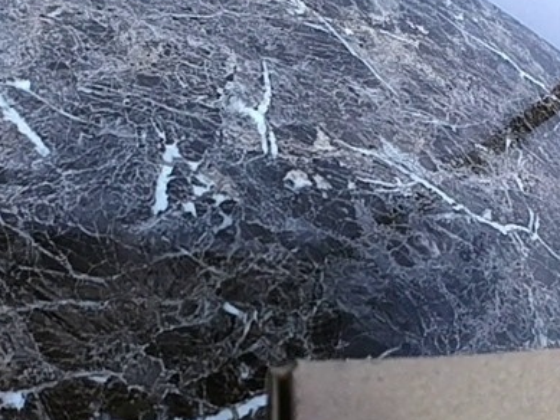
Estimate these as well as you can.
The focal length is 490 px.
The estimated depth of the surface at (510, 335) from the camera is 28.0 centimetres.
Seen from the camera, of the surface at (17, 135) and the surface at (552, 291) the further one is the surface at (552, 291).
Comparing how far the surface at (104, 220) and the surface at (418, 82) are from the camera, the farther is the surface at (418, 82).
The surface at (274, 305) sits 21.1 centimetres from the camera.
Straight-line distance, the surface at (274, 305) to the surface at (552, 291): 23.7 centimetres.
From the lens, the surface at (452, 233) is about 29.6 centimetres away.
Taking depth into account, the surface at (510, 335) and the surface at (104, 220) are 24.4 centimetres apart.
